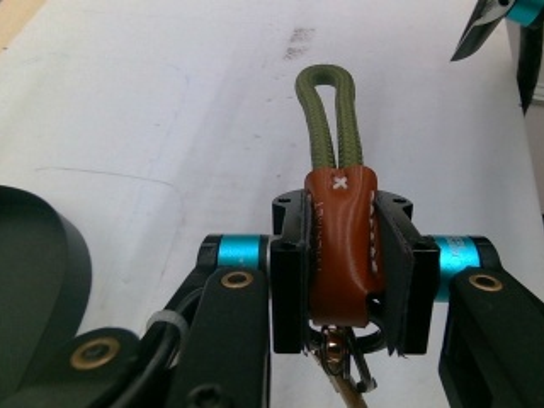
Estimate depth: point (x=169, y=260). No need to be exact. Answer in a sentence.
From the look of it, point (x=169, y=260) is 0.26 m from the camera.
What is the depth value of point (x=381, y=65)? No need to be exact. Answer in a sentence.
The camera sees point (x=381, y=65) at a depth of 0.35 m.
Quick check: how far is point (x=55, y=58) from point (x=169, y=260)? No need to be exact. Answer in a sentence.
Taking depth into account, point (x=55, y=58) and point (x=169, y=260) are 0.26 m apart.
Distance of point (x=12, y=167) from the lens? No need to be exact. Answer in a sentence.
The depth of point (x=12, y=167) is 0.32 m.
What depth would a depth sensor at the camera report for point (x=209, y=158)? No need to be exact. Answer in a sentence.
The camera sees point (x=209, y=158) at a depth of 0.31 m.
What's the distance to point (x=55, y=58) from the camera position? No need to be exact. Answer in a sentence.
From the viewpoint of this photo, point (x=55, y=58) is 0.38 m away.
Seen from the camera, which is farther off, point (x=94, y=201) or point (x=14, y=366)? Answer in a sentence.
Of the pair point (x=94, y=201) and point (x=14, y=366), the one farther out is point (x=94, y=201).
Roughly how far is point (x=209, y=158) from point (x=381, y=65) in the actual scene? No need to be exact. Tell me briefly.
Straight-line distance, point (x=209, y=158) to point (x=381, y=65): 0.19 m.
